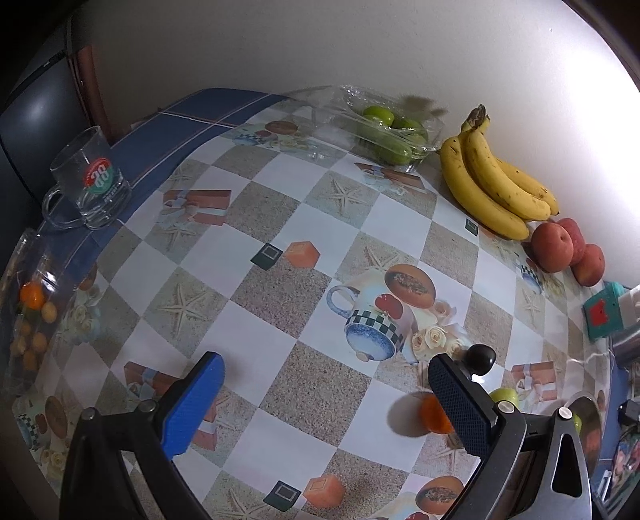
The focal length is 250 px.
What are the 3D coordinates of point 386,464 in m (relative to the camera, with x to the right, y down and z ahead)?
(0.048, 0.140, 0.146)

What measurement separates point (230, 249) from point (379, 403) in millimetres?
183

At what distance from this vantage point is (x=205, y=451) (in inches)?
5.36

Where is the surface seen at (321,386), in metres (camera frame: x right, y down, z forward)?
(-0.002, 0.078, 0.171)

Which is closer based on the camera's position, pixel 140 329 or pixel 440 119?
pixel 140 329

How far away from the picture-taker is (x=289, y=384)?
6.66 inches

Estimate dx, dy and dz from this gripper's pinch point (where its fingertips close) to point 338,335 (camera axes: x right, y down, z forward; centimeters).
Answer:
(1.1, 0.8, 6.0)

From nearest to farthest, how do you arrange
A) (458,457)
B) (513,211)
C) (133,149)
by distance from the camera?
(458,457)
(513,211)
(133,149)

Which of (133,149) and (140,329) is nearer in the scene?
(140,329)

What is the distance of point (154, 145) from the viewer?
0.285m

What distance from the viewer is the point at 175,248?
20.8 cm

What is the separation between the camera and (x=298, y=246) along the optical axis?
22.1 cm

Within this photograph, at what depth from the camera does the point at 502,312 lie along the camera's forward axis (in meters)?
0.213

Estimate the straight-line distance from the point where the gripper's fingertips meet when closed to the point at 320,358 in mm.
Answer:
55

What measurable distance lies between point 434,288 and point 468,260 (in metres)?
0.063

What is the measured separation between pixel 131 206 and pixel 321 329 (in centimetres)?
27.5

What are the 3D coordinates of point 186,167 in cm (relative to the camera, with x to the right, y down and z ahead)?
(-17.6, -14.6, 25.3)

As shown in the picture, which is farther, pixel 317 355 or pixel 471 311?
pixel 471 311

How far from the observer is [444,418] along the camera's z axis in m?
0.141

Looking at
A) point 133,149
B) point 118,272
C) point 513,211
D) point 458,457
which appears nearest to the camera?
point 458,457

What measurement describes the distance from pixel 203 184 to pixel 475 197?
0.327 metres

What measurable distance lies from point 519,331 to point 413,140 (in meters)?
0.260

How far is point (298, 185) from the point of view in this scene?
25.3 cm

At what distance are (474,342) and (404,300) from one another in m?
0.084

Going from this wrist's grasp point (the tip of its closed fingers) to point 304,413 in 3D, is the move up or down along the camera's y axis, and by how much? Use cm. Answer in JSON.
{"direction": "down", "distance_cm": 6.1}

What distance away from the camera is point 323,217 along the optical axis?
0.780 ft

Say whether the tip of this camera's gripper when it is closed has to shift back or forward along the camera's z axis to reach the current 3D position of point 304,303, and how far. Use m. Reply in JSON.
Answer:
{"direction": "forward", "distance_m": 0.068}
